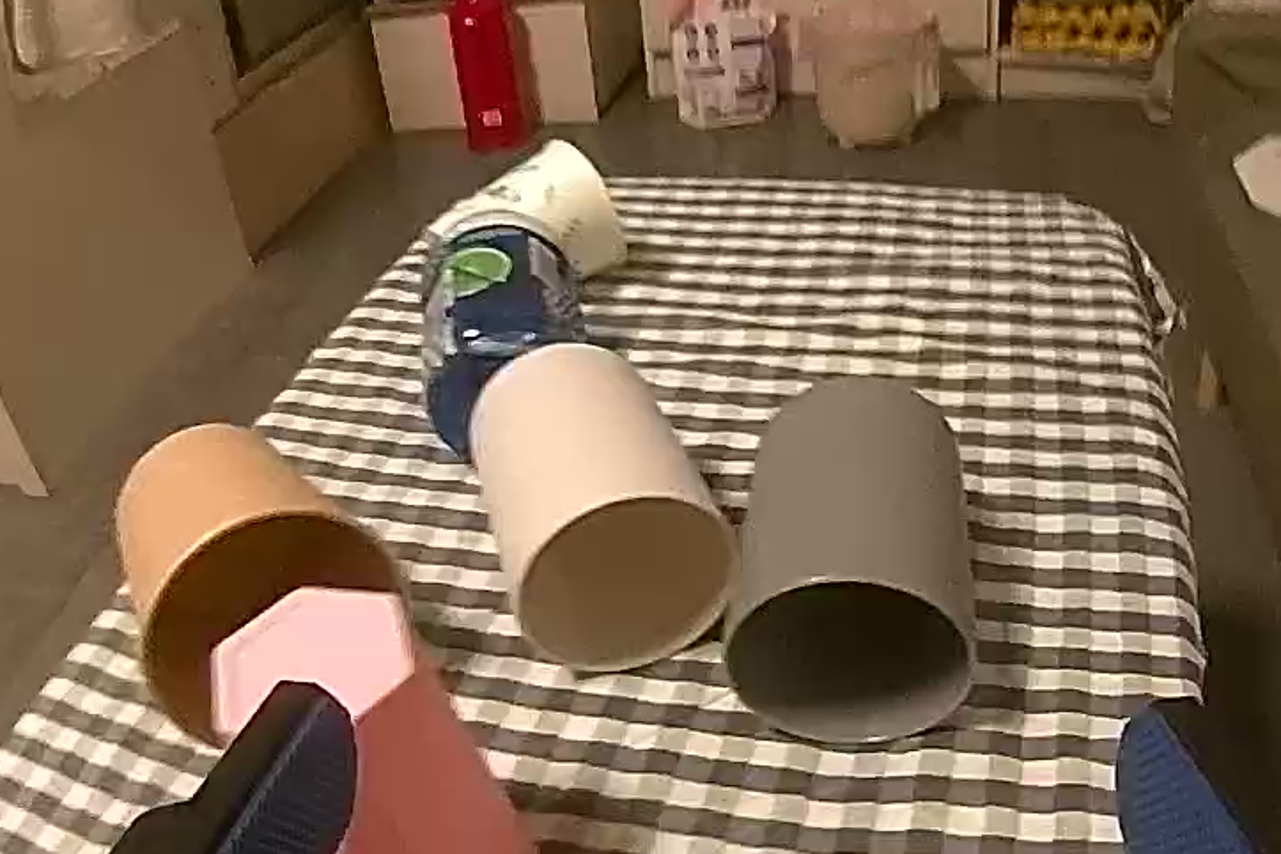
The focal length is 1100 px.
Reading the objects left to right like words in a sentence, does the brown cup at (224, 527) come before or after the grey cup at (844, 663)?

before

Suppose the brown cup at (224, 527) and a cup placed at the exact middle of the image trade positions. Which way does the cup travel, right or left?

left

